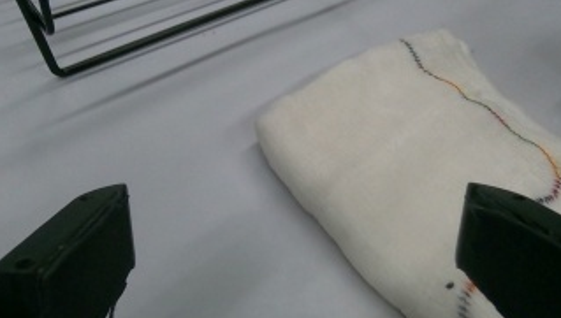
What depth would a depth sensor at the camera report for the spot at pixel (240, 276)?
14.6cm
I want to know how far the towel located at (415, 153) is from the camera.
17.5cm
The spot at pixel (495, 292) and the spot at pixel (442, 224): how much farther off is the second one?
7.2cm
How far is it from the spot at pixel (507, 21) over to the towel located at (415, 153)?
17.1cm
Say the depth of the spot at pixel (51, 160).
15.8cm
